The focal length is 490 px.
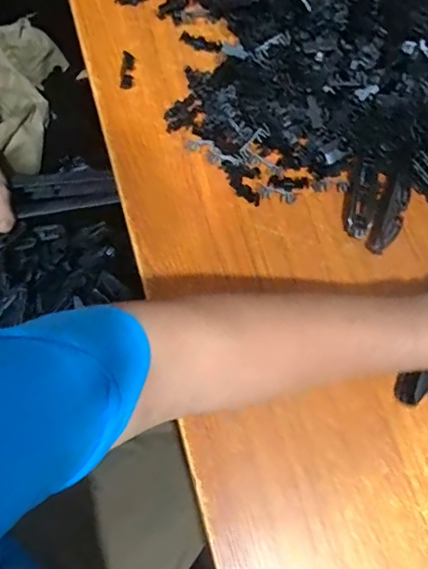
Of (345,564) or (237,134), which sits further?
(237,134)

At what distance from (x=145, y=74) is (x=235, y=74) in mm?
86

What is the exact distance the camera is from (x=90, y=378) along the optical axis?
0.790 ft

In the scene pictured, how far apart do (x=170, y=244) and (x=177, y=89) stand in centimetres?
14.7

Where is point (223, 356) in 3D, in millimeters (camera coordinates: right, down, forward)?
(6, 44, 297)

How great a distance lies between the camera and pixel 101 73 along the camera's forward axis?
45.4cm

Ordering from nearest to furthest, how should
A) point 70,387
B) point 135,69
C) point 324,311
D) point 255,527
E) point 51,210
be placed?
point 70,387, point 324,311, point 255,527, point 135,69, point 51,210

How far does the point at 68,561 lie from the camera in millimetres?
426

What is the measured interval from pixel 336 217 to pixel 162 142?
0.538ft

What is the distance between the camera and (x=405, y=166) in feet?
1.359

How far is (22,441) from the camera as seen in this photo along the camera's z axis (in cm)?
21.6

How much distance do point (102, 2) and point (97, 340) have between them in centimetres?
36.8

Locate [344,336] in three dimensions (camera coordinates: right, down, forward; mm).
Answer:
(83, 33, 307)

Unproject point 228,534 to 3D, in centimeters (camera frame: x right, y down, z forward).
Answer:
(1.1, 18.2, 34.5)

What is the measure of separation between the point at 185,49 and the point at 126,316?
11.95 inches

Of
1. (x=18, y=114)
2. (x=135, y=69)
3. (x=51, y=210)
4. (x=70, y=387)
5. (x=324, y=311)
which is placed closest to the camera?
(x=70, y=387)

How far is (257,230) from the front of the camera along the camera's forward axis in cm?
41.5

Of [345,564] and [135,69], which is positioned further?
[135,69]

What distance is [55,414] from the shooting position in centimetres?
22.8

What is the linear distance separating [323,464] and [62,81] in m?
0.971

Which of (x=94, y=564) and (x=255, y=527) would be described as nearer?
(x=255, y=527)

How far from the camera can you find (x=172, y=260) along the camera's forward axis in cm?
40.0

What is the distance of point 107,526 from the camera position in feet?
1.441
